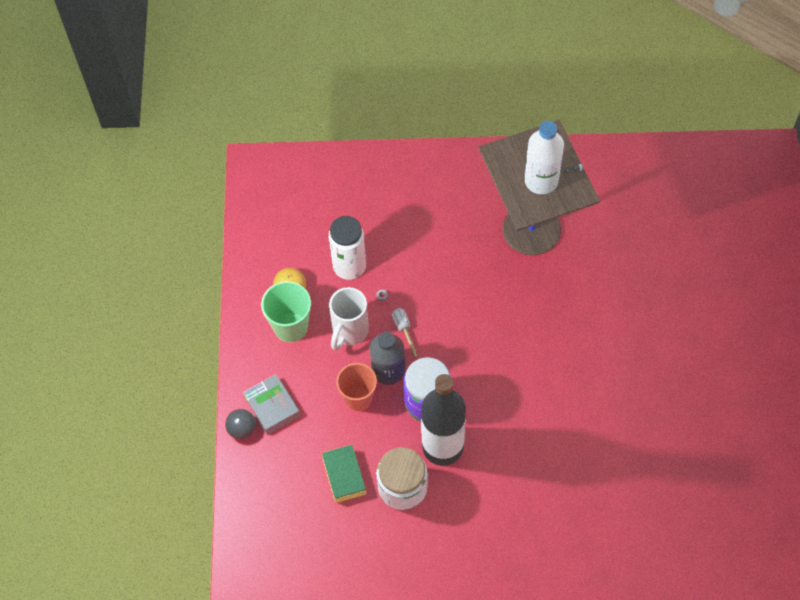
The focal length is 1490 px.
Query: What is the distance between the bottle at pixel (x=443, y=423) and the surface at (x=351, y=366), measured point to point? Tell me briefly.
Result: Estimated: 0.8 ft.
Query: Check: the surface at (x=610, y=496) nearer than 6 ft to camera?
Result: No
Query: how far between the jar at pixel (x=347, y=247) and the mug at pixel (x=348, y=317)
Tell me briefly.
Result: Straight line: 0.5 ft.
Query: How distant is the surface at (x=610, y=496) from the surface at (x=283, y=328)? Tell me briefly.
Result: ~2.2 ft
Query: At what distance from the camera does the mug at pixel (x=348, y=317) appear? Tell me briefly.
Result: It's about 9.2 ft away.
